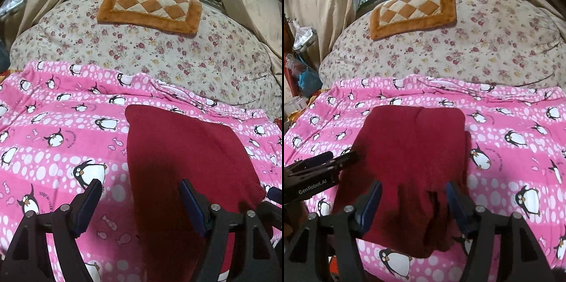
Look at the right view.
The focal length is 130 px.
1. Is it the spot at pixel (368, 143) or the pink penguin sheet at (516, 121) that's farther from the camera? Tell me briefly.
The pink penguin sheet at (516, 121) is deeper.
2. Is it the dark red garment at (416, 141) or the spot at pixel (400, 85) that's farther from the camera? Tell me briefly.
The spot at pixel (400, 85) is deeper.
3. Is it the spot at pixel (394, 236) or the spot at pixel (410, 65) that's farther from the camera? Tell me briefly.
The spot at pixel (410, 65) is deeper.
